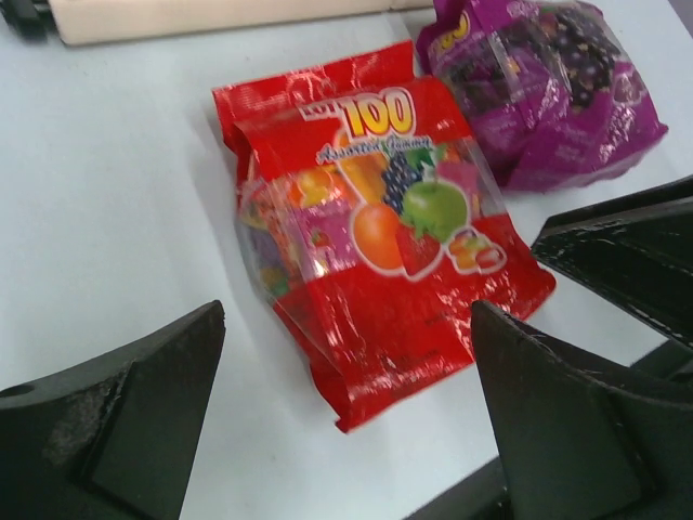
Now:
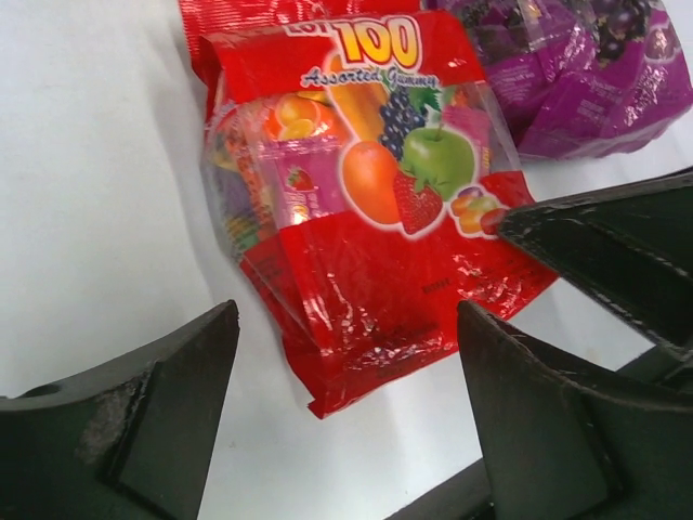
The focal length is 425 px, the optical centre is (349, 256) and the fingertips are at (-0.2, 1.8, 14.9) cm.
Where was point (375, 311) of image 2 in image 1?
[385, 343]
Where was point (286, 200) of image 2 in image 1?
[309, 257]
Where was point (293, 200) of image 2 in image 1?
[315, 256]
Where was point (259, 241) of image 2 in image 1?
[289, 290]
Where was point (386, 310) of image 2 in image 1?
[394, 342]
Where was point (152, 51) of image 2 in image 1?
[190, 129]
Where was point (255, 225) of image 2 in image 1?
[285, 277]
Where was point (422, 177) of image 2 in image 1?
[421, 225]
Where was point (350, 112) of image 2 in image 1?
[357, 179]
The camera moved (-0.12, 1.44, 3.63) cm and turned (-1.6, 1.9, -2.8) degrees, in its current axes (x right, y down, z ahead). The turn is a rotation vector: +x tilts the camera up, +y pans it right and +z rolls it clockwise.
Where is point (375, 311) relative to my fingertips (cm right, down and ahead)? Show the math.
Match in image 1: (385, 343)
Lens distortion: small
Corrected for the turn = (385, 343) rotated by (1.6, -1.9, 2.8) degrees = (367, 332)
Disparity in y = 332 − 311 = 21 px
Pixels from centre = 332 − 256 = 76 px
Depth = (focal length × move down − pixels from centre × move ahead) ÷ disparity = (425 × 1.44 − 76 × 3.63) ÷ 21 = (612 − 275.88) ÷ 21 = 336.12 ÷ 21 = 16.0 cm
Right of the camera = (x − centre x) × depth ÷ focal length = (375 − 349) × 16.0 ÷ 425 = 1.0 cm
Down from the camera = (y − centre y) × depth ÷ focal length = (311 − 256) × 16.0 ÷ 425 = 2.1 cm
From the fingertips = (right, down, depth) − fingertips = (1.0, 2.1, 16.0) − (-0.2, 1.8, 14.9) = (1.2, 0.3, 1.1) cm
If I closed now, would that point be between the fingertips? maybe
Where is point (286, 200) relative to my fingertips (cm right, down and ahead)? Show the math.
Match in image 1: (309, 257)
Lens distortion: small
Corrected for the turn = (309, 257) rotated by (1.6, -1.9, 2.8) degrees = (295, 243)
Disparity in y = 243 − 200 = 43 px
Pixels from centre = 243 − 256 = -13 px
Depth = (focal length × move down − pixels from centre × move ahead) ÷ disparity = (425 × 1.44 − (-13) × 3.63) ÷ 43 = (612 − (-47.19)) ÷ 43 = 659.19 ÷ 43 = 15.3 cm
Right of the camera = (x − centre x) × depth ÷ focal length = (286 − 349) × 15.3 ÷ 425 = -2.3 cm
Down from the camera = (y − centre y) × depth ÷ focal length = (200 − 256) × 15.3 ÷ 425 = -2.0 cm
From the fingertips = (right, down, depth) − fingertips = (-2.3, -2.0, 15.3) − (-0.2, 1.8, 14.9) = (-2.1, -3.8, 0.4) cm
If I closed now, would that point be between the fingertips? no
